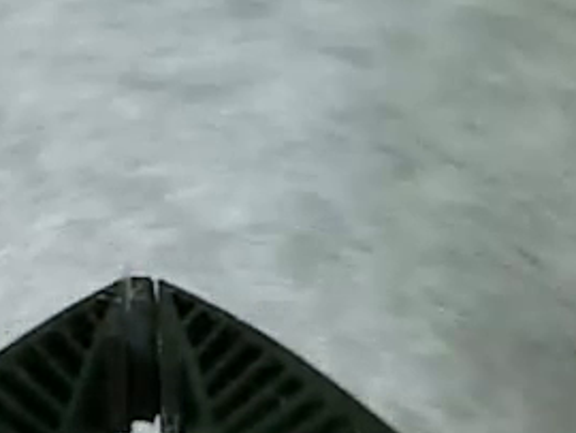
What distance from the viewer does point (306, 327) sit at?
0.269 meters

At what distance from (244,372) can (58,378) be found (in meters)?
0.021

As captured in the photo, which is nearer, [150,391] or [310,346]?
[150,391]

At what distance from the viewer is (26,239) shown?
260mm

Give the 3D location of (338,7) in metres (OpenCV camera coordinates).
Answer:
(0.013, -0.055, 0.252)

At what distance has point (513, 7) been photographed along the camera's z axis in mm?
255

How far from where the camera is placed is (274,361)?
11.3 cm

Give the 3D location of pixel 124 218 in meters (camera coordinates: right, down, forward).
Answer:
(-0.044, 0.001, 0.261)

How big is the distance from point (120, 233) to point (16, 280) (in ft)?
0.105

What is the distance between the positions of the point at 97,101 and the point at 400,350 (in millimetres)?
106

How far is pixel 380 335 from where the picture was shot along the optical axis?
270 mm

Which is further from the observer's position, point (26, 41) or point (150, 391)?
point (26, 41)

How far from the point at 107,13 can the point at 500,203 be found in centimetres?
11.5

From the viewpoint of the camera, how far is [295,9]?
25.2 centimetres

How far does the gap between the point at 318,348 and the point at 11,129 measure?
0.103 meters

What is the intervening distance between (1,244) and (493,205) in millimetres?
133

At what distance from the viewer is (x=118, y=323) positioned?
0.123m

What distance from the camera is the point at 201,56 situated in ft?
0.830

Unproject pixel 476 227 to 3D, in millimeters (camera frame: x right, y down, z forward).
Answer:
(50, 3, 266)

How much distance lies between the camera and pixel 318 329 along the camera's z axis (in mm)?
269
